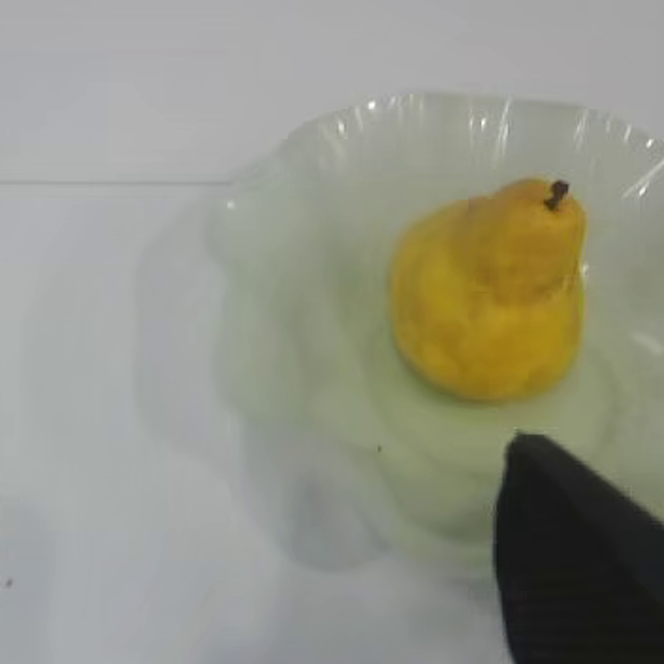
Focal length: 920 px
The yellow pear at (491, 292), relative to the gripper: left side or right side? right
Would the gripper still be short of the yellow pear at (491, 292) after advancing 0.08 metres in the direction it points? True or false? true
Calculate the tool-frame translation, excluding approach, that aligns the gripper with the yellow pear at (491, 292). 0.083 metres right; 0.047 metres down
